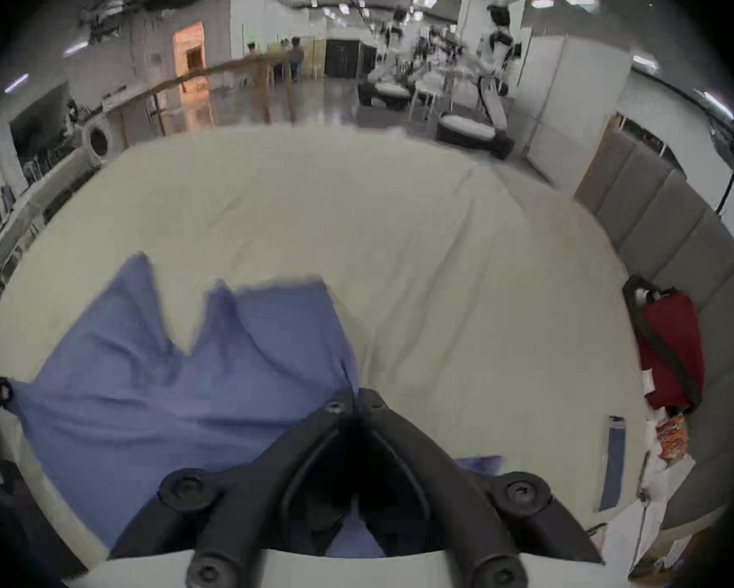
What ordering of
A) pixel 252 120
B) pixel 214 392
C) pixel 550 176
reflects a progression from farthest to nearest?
1. pixel 252 120
2. pixel 550 176
3. pixel 214 392

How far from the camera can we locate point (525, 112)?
2021 millimetres

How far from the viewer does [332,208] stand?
370 millimetres

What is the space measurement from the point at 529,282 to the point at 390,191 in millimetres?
293

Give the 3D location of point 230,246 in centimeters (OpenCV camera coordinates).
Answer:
(-19.0, -6.6, 29.7)

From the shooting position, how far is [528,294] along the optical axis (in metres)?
0.32

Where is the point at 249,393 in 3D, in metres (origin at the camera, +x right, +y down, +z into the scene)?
(-0.094, 0.081, 0.169)

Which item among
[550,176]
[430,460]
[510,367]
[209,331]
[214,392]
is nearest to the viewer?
[430,460]

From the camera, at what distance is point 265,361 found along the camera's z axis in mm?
187

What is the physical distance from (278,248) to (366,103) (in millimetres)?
3431

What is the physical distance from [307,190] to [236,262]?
0.19m

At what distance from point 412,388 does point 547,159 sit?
117.80 inches

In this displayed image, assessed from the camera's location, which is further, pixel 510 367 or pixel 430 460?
pixel 510 367

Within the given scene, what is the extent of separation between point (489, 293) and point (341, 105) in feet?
12.43

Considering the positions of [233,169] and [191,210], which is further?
[233,169]

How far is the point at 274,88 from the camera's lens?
3909mm

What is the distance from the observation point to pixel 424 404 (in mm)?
213

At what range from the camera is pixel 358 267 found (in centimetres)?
30.1

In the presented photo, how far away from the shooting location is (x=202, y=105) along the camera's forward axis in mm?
3308

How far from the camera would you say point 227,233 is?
1.023 ft

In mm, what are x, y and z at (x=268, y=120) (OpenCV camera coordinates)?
(-656, -1165, 1249)

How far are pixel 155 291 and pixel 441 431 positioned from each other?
14.91 inches
